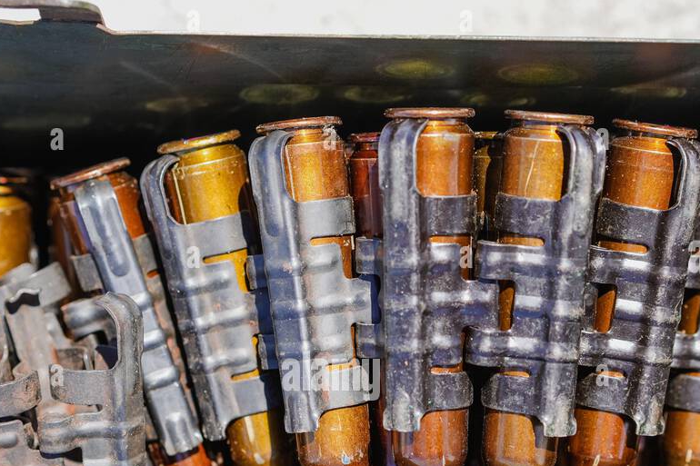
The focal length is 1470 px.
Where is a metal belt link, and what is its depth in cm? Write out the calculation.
Position in the image: (425, 288)
Edges: (413, 118), (420, 425)
Size in pixels = sqrt((420 - 413)**2 + (425 - 118)**2) = 307 px
Actual size ~ 7.6 cm
Depth = focal length * actual size / size in pixels = 1470 * 7.6 / 307 = 36.4 cm
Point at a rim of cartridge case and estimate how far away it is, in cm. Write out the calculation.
Position in the image: (430, 114)
Edges: (385, 113), (474, 114)
Size in pixels = sqrt((474 - 385)**2 + (114 - 113)**2) = 89 px
Actual size ~ 2.2 cm
Depth = focal length * actual size / size in pixels = 1470 * 2.2 / 89 = 36.3 cm
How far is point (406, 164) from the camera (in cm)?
35.5
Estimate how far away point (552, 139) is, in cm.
36.1
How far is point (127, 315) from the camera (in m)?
0.38
